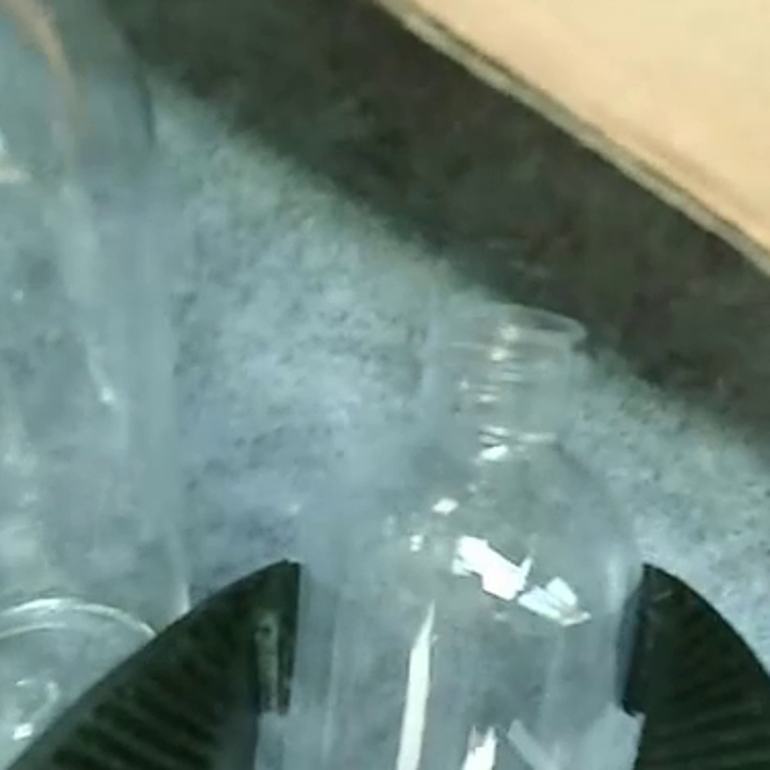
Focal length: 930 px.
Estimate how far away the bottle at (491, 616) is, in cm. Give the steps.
Real size ~ 4.1 cm
Edge pixels: (304, 600), (614, 628)
Size in the image = sqrt((614 - 304)**2 + (628 - 600)**2) = 311 px
Depth = focal length * real size / size in the image = 930 * 4.1 / 311 = 12.3 cm
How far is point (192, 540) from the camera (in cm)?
13.3
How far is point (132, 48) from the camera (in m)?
0.111
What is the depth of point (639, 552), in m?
0.130
